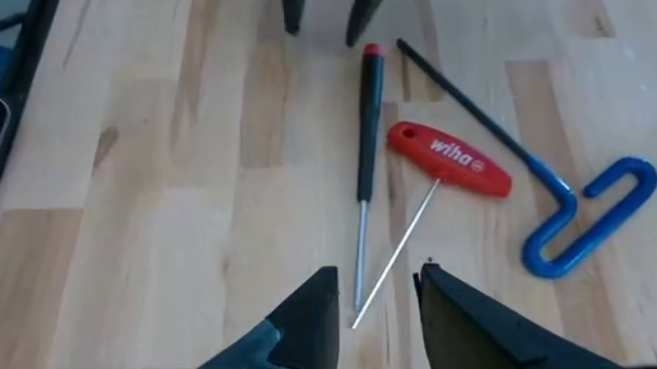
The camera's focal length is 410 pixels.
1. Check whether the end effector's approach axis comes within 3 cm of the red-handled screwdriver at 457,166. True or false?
False
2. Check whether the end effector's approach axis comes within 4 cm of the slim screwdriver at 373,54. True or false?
False
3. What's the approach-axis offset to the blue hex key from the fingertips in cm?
14.6
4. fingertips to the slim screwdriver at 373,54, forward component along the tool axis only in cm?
19.0
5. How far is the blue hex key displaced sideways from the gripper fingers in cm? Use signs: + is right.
16.3
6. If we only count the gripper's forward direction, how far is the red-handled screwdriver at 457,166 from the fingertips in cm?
13.4
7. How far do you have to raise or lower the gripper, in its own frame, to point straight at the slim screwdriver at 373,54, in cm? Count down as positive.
-5.8
